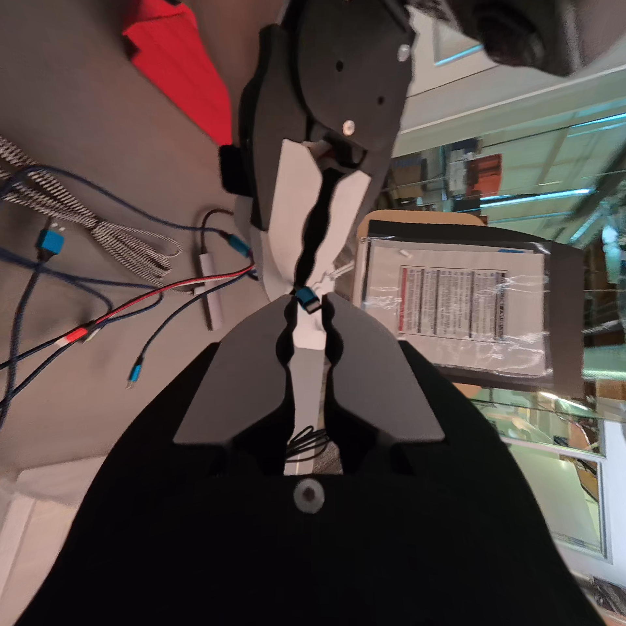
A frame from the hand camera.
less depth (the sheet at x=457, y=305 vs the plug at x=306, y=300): the plug
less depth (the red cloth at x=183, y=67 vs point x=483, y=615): point x=483, y=615
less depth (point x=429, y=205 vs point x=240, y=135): point x=240, y=135
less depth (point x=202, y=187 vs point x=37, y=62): point x=37, y=62
